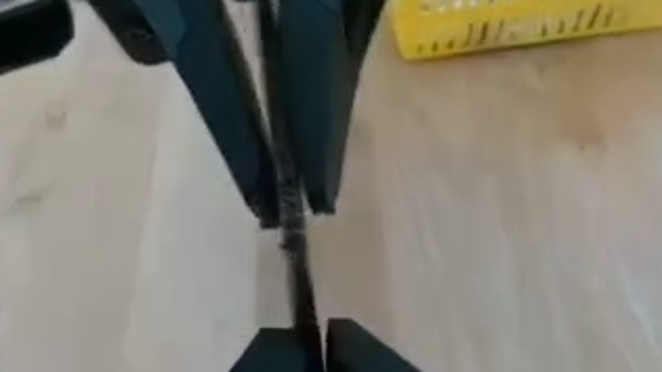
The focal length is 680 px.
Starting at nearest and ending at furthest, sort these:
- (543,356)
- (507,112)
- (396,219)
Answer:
(543,356) → (396,219) → (507,112)

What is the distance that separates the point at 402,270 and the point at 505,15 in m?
0.131

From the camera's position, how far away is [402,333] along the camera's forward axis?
0.765 ft

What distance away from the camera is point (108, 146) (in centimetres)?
30.4

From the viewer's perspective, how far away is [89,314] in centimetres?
24.3

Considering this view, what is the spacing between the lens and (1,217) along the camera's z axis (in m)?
0.277

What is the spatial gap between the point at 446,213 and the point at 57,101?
19.6 cm

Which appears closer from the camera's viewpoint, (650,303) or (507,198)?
(650,303)

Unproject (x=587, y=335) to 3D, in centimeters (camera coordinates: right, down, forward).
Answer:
(8.3, 4.9, 23.1)

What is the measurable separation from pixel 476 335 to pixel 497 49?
0.513 ft

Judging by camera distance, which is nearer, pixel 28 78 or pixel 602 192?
pixel 602 192

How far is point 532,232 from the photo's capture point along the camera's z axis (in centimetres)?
26.1

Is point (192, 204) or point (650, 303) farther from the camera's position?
point (192, 204)

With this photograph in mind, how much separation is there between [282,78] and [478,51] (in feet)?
0.736

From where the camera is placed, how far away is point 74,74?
0.341 meters

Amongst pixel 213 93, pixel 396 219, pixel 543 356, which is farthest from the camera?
pixel 396 219

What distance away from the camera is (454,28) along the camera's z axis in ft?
1.037

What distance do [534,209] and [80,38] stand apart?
0.249m

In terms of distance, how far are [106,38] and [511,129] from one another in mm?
213

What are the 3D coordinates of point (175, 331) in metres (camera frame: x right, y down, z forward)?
(-0.056, 0.052, 0.237)

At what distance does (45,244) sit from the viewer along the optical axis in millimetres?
266

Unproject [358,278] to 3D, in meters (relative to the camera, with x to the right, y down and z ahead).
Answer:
(0.009, 0.034, 0.250)

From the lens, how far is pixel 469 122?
30.2 cm
